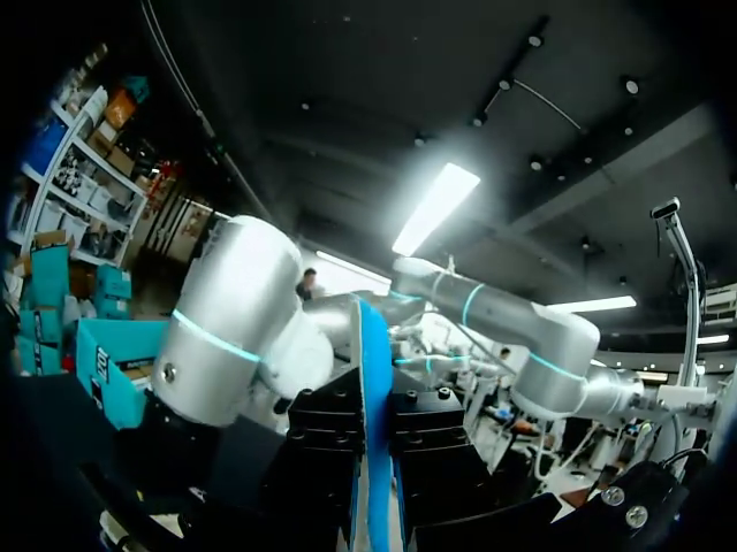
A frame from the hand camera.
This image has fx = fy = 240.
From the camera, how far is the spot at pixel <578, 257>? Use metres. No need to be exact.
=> It's roughly 2.38 m from the lens.
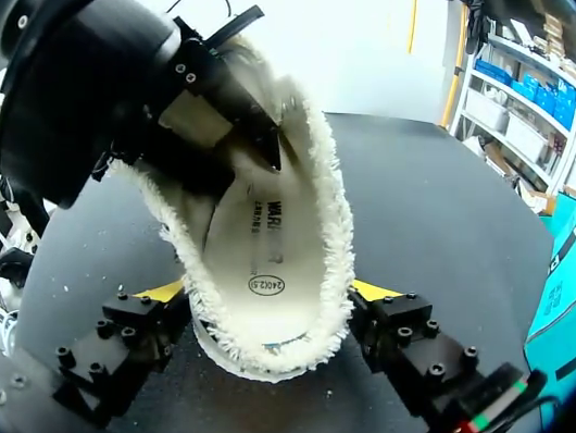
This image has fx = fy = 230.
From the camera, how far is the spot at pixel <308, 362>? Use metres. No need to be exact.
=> It's roughly 0.07 m from the lens.
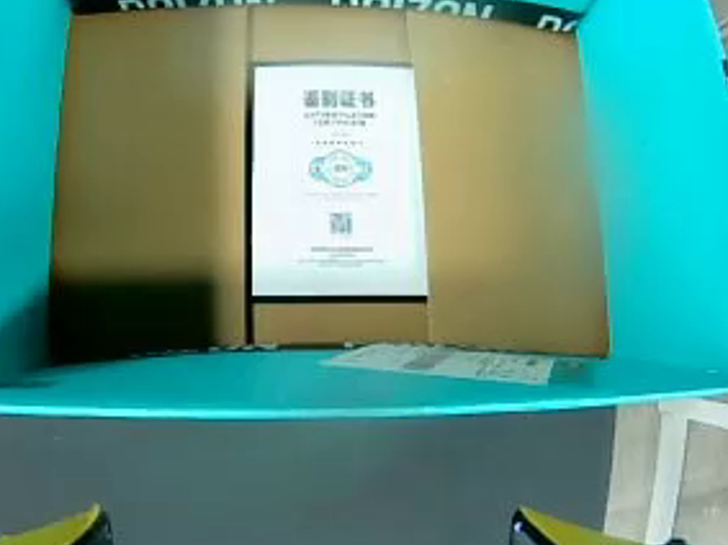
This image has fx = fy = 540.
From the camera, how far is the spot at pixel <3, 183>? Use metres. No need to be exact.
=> It's roughly 0.26 m from the lens.
